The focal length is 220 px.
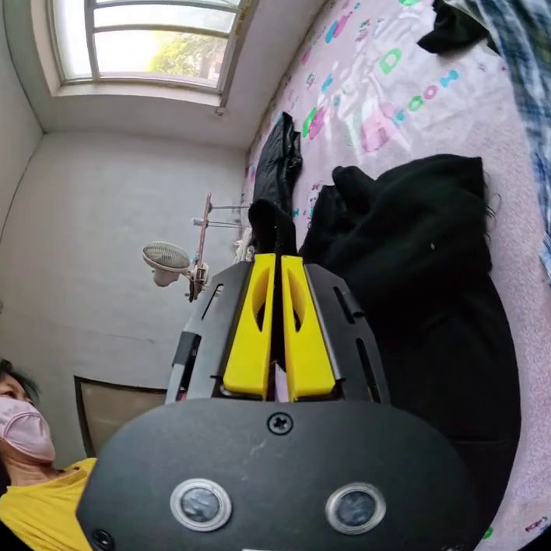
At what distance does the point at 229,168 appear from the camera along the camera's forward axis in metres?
2.20

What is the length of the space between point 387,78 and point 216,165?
211.4 cm

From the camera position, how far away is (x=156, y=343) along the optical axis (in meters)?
1.66

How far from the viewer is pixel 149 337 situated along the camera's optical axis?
1.64m

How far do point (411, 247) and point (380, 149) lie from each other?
0.32 meters

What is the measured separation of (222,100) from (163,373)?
249.4 centimetres

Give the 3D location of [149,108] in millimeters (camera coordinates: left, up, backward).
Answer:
(1260, 1598, -1513)

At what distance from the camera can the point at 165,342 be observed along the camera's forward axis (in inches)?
66.65

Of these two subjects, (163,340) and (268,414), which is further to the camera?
(163,340)

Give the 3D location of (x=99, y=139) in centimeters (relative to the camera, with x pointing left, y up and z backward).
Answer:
(194.0, 141.3, -159.1)

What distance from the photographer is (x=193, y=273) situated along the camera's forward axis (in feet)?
3.68

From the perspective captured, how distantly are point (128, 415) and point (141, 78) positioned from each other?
9.867ft

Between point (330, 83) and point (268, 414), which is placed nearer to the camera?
point (268, 414)

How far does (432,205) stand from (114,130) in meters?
2.88

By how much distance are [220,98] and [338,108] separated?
1657mm

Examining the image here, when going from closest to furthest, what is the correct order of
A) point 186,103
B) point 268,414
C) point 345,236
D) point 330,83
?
1. point 268,414
2. point 345,236
3. point 330,83
4. point 186,103

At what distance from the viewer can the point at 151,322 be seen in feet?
5.48

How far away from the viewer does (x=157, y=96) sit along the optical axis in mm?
1403

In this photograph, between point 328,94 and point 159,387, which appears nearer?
point 328,94

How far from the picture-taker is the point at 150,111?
1552 millimetres

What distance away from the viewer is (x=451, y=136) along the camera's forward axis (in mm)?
257

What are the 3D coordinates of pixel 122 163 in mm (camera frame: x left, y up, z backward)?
(1579, 1106, -1704)

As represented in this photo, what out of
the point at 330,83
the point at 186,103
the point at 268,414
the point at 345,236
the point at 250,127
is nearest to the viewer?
the point at 268,414
